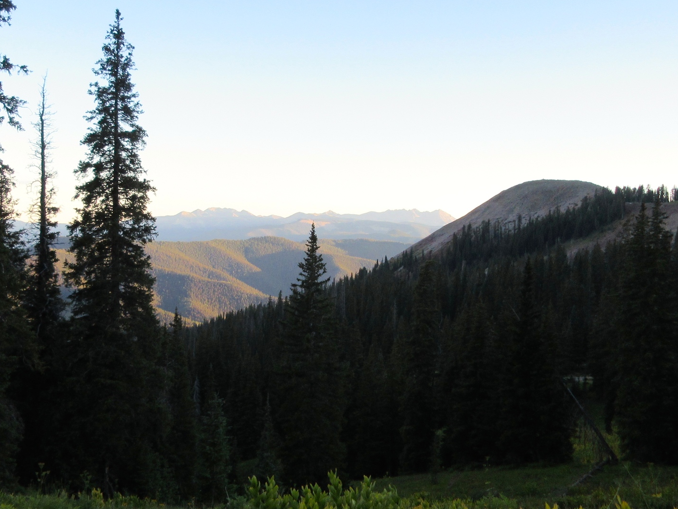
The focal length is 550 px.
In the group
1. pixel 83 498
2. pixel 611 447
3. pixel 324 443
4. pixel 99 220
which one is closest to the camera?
pixel 83 498

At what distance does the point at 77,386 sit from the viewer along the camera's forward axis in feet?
69.3

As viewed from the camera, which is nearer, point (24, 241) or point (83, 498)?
point (83, 498)

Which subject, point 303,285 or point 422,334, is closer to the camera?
point 303,285

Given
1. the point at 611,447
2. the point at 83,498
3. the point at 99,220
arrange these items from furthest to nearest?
the point at 611,447 → the point at 99,220 → the point at 83,498

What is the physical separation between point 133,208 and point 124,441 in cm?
943

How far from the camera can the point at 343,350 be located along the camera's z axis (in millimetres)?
69615

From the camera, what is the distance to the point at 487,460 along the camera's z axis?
4557cm

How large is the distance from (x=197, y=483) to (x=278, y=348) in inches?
989

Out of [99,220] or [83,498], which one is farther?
[99,220]

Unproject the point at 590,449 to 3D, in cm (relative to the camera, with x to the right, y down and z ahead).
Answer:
(2128, 1666, 4839)

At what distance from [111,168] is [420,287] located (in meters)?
42.7

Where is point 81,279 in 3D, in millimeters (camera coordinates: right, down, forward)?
(-10813, 1053, 22226)

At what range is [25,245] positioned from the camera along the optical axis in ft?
74.8

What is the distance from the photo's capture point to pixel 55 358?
22.3 m

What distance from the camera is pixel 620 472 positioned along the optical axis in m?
33.1

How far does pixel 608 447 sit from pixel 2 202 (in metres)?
35.8

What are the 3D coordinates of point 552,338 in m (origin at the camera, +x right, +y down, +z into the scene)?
(17.19, 6.86, 45.83)

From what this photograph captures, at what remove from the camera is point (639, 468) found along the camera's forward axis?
34.0 metres

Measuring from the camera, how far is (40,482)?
1795 cm

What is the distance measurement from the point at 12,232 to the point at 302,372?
19668 mm

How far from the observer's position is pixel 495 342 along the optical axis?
47.7 meters

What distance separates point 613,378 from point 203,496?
34901 millimetres
